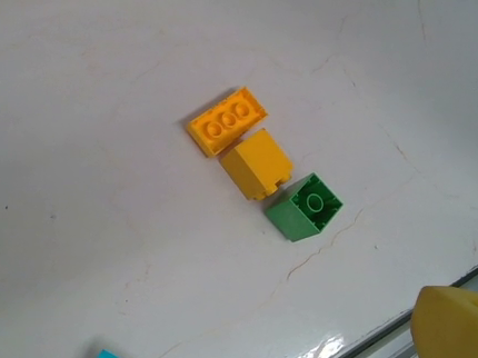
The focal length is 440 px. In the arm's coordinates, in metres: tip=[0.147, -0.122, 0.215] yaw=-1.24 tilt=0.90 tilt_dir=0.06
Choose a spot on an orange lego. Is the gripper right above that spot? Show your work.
Orange lego: at (236, 115)
Going straight down, the gripper lands at: (93, 327)
Offset right in the image ≈ 0.099 m
Offset up in the image ≈ 0.156 m
Image right, in the arm's axes = (cos(yaw), sin(yaw)) = (cos(-1.24), sin(-1.24)) = (0.325, -0.946)
Image up, in the arm's axes = (-sin(yaw), cos(yaw)) = (0.946, 0.325)
Move = offset right * image right + offset up * image up = 0.099 * (0.325, -0.946) + 0.156 * (0.946, 0.325) = (0.180, -0.043) m
New position = tip + move = (0.147, -0.122) + (0.180, -0.043) = (0.327, -0.165) m
Distance to move = sqrt(0.180^2 + (-0.043)^2) = 0.185 m
Lined up (within 0.02 m)? 0.185 >= 0.02, so no
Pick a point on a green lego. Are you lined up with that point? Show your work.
Green lego: at (305, 209)
Going straight down, the gripper lands at: (93, 327)
Offset right in the image ≈ 0.138 m
Offset up in the image ≈ 0.076 m
Image right, in the arm's axes = (cos(yaw), sin(yaw)) = (cos(-1.24), sin(-1.24)) = (0.325, -0.946)
Image up, in the arm's axes = (-sin(yaw), cos(yaw)) = (0.946, 0.325)
Move = offset right * image right + offset up * image up = 0.138 * (0.325, -0.946) + 0.076 * (0.946, 0.325) = (0.117, -0.106) m
New position = tip + move = (0.147, -0.122) + (0.117, -0.106) = (0.264, -0.228) m
Distance to move = sqrt(0.117^2 + (-0.106)^2) = 0.158 m
Lined up (within 0.02 m)? 0.158 >= 0.02, so no
